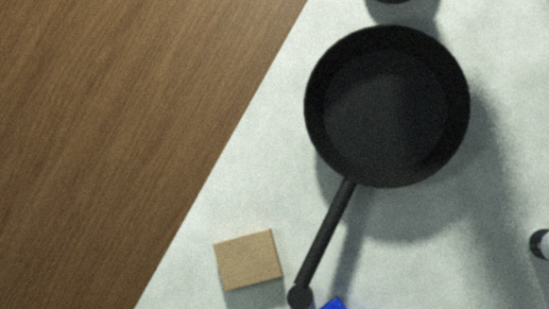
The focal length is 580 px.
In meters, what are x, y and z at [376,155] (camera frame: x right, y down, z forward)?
(0.154, 0.001, 0.869)

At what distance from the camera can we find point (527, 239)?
0.825m

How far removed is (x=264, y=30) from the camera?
1.728 m

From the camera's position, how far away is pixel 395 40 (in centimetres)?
86.3

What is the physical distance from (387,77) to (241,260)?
0.354 meters

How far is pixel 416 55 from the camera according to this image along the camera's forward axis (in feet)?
2.857

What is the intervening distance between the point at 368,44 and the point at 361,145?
0.151 meters

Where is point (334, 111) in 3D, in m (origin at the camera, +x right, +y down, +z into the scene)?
(0.091, -0.065, 0.885)

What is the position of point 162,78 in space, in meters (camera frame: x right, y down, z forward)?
(-0.333, -0.226, 1.756)

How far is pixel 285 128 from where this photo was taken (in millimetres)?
897

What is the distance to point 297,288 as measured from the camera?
0.846 meters

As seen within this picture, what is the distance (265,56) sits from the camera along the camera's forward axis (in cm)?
172.0

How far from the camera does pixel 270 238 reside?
2.819ft

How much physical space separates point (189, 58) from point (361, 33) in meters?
0.981

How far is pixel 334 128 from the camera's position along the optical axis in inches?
34.72
